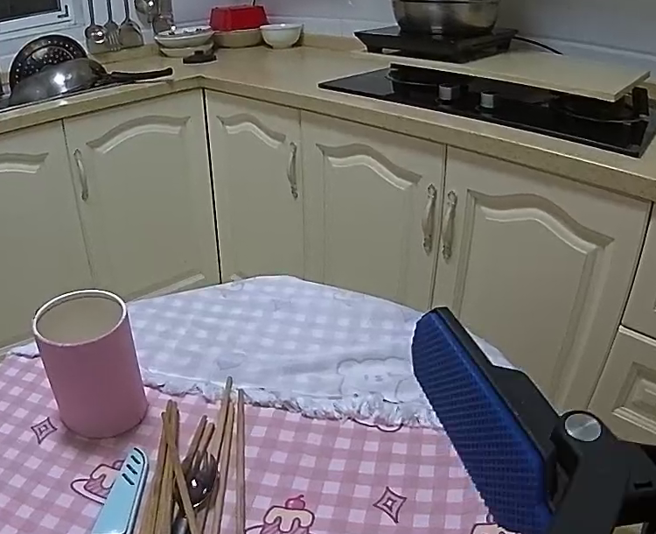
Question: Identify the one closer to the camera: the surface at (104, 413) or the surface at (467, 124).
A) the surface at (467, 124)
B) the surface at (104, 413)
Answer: B)

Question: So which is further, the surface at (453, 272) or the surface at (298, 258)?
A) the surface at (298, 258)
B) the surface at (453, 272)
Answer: A)

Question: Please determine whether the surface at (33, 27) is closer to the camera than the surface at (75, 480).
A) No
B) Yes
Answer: A)

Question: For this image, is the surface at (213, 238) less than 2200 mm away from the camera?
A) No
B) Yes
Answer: B)

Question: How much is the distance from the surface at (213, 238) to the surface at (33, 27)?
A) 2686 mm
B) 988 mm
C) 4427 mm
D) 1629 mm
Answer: B)

